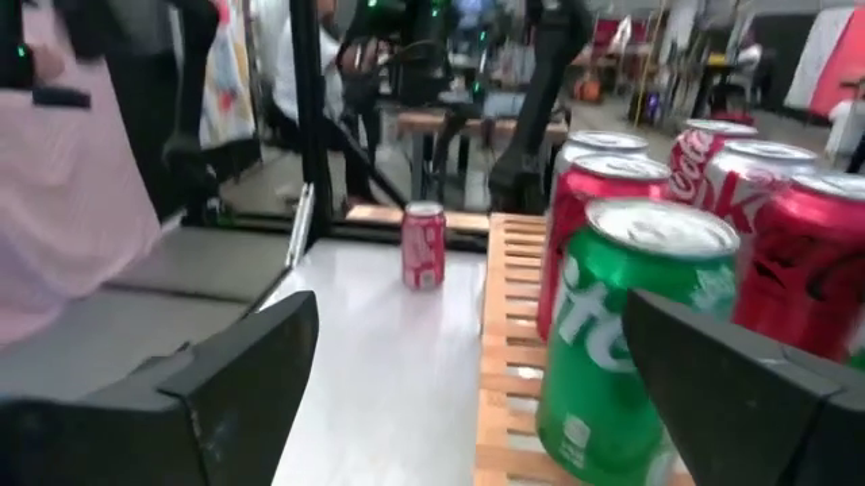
Scanning the photo from its right edge to its left, does the centre come before or after the red Coca-Cola can near (752, 169)?
Answer: After.
Using column numbers that increase to the right, is the column of the red Zero can near (425, 211) the bigger number compared with the red Coca-Cola can near (752, 169)?
Answer: No.
If the red Zero can near (425, 211) is ranked as less distant from the camera than the red Coca-Cola can near (752, 169), is that ranking correct or wrong?
Answer: Wrong.
Judging sizes from this photo as if everything were the same distance away, would you overestimate or underestimate the size of the red Coca-Cola can near (752, 169) relative to the red Zero can near (425, 211)?
Answer: Overestimate.
